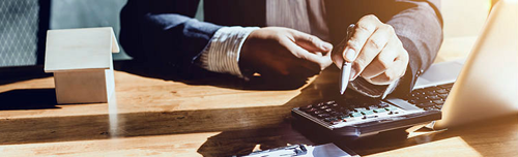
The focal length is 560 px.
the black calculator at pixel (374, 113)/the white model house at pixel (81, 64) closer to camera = the black calculator
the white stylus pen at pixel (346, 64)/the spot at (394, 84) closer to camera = the white stylus pen at pixel (346, 64)
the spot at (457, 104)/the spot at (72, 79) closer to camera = the spot at (457, 104)
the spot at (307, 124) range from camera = 847 mm
